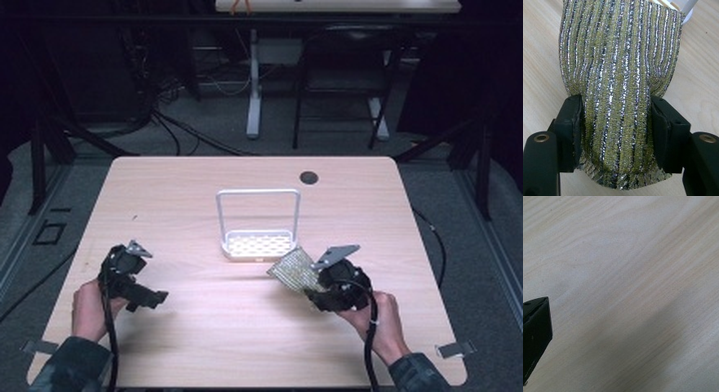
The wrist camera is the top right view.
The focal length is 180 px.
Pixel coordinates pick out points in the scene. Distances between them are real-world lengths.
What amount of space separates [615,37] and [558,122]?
5.3 centimetres

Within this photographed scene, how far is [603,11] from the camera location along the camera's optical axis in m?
0.097

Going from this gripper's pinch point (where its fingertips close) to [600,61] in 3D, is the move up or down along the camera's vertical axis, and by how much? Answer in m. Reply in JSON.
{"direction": "up", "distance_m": 0.025}

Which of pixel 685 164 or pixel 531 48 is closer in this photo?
pixel 685 164

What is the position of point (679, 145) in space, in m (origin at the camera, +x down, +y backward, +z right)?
(0.019, -0.076, 0.024)

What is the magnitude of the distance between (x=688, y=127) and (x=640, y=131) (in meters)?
0.022

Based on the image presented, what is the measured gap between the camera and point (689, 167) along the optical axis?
2.89 inches

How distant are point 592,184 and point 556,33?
0.522 feet

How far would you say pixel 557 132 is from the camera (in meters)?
0.070

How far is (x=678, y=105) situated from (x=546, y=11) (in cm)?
18.1

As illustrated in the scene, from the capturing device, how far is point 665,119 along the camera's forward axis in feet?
0.256

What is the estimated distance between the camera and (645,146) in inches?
3.47

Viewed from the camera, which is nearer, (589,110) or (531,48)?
(589,110)

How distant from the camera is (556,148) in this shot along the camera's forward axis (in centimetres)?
6.1

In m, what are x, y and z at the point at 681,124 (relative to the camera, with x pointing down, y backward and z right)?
(0.011, -0.074, 0.023)

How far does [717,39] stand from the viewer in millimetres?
223

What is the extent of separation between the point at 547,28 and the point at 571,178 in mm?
158

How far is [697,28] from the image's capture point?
8.80 inches

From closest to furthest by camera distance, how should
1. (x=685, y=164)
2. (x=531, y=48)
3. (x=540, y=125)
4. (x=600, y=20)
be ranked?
(x=685, y=164), (x=600, y=20), (x=540, y=125), (x=531, y=48)

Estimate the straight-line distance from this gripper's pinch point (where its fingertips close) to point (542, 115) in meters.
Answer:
0.085

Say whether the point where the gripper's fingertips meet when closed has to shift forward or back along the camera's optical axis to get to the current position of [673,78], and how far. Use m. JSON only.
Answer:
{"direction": "forward", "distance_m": 0.085}

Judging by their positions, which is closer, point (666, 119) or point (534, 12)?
point (666, 119)

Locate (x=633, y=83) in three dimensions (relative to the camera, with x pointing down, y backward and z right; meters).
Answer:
(-0.007, -0.090, 0.006)

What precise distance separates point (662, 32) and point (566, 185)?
0.455 ft

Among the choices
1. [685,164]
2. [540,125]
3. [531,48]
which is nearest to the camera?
[685,164]

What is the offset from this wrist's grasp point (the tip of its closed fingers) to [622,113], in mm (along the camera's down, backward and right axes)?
(1, 26, 7)

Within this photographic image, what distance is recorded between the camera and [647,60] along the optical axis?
3.83 inches
